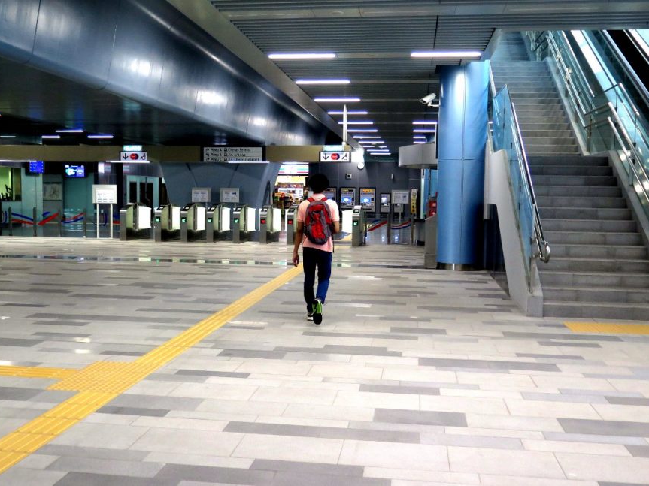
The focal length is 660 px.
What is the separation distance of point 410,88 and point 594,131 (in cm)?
447

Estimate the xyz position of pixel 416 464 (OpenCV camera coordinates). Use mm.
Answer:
(475, 1139, 3416)

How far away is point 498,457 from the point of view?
352cm

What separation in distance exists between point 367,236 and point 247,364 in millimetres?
19756

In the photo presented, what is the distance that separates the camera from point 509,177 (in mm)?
9680

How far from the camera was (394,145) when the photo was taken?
34282 millimetres

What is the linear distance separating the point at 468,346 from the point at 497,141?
19.8ft

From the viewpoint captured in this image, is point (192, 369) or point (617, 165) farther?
point (617, 165)

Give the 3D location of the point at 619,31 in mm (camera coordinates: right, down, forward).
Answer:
(5981, -4288, 13536)

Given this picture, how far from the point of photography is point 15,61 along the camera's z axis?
8.27 m

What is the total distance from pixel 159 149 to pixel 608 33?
13.9 metres

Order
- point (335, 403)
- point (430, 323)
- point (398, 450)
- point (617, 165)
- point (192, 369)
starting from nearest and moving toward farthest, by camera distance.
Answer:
1. point (398, 450)
2. point (335, 403)
3. point (192, 369)
4. point (430, 323)
5. point (617, 165)

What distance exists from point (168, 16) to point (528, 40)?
11322 mm

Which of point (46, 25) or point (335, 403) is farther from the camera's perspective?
point (46, 25)

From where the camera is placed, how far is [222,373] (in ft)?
16.8

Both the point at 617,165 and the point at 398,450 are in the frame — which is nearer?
the point at 398,450

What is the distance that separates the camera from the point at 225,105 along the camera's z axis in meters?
16.4

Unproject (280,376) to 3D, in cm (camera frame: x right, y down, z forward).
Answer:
(-33, 102, 507)

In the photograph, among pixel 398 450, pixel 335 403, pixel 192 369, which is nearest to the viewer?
pixel 398 450

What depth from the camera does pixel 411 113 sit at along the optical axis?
19.9 meters

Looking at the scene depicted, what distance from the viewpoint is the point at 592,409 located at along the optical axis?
14.3ft

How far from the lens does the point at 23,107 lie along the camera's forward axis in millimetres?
13557

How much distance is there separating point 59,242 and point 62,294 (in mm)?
11601
